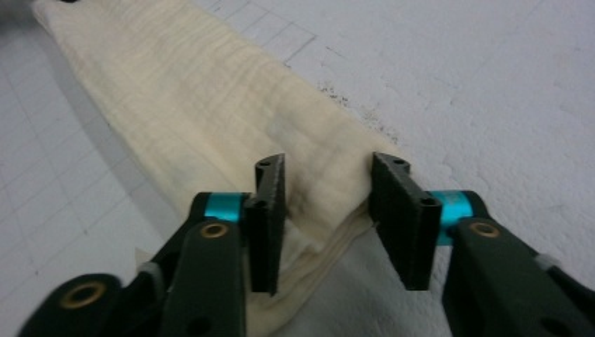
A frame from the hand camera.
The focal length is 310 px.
Q: I'd like the distance from the camera to the bunched cloth at (176,91). Measure in cm. Leave out the unit.
A: 15.2
Q: Depth of the spot at (518,131) from the viewer? Measure in cm. Leave out the unit.
A: 11.3
Q: How far is it from the bunched cloth at (176,91) over to the spot at (159,176)? Measure in cm. Leave out the unit.
A: 5.2
